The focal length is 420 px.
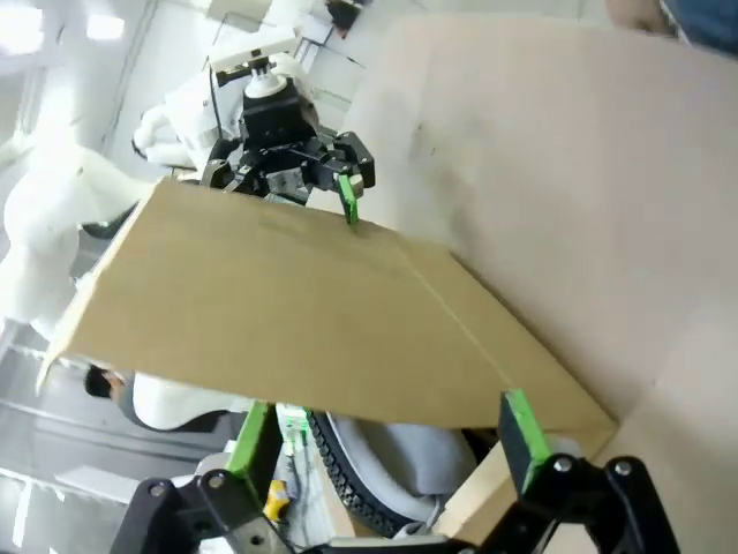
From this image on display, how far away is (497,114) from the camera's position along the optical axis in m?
0.38

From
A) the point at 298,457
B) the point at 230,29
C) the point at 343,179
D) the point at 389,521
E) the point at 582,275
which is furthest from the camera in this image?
the point at 230,29

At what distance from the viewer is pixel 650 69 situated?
0.741ft

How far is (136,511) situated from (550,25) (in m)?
0.45

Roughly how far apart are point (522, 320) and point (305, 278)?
0.578 feet

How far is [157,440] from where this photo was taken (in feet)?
9.75

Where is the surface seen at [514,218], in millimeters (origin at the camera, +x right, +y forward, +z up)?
(122, 333, 55)

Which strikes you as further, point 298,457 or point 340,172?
point 298,457

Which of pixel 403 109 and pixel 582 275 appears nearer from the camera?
pixel 582 275

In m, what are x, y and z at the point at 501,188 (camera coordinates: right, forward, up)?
(0.117, 0.355, 0.086)

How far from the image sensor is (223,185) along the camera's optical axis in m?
0.35

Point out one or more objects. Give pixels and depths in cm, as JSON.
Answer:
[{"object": "pouch", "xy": [405, 457], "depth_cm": 23.4}, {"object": "lid", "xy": [299, 323], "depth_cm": 18.0}]

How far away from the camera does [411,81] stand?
55.3 centimetres

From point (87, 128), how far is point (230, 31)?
2.21 meters

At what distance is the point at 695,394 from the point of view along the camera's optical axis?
0.17 metres

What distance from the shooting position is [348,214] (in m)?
0.32

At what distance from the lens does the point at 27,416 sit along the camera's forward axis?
7.936ft

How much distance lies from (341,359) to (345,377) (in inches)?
0.44
